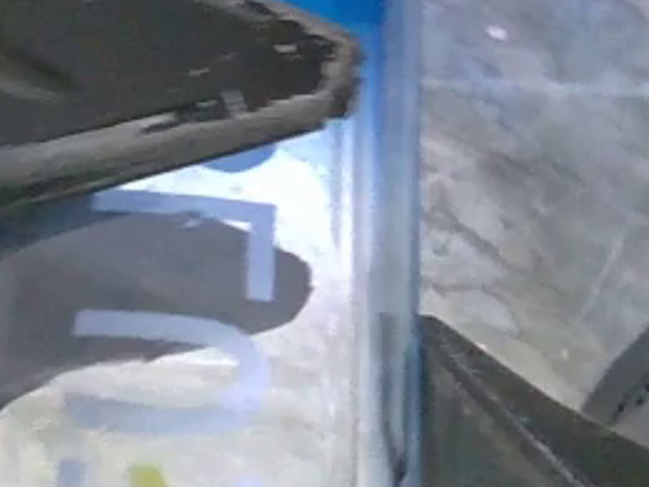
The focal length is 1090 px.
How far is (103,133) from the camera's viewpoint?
0.403 ft

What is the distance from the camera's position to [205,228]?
0.440 ft

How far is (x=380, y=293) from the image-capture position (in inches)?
5.22

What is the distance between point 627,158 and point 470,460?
193mm

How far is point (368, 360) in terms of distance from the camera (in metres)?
0.129

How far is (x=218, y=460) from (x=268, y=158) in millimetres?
38

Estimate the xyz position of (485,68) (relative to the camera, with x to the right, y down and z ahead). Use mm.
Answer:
(42, -47, 295)

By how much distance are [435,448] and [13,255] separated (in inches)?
2.21

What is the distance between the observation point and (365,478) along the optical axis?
0.125 meters

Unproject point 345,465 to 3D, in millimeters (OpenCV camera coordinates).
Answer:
(2, 25, 125)

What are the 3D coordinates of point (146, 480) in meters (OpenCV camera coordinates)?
(-0.021, 0.027, 0.123)

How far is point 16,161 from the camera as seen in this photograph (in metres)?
0.119

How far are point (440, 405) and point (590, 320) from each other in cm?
18.5

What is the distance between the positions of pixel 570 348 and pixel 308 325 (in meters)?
0.187

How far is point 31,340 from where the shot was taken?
0.128m

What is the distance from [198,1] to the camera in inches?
5.25

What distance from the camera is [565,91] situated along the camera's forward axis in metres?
0.291
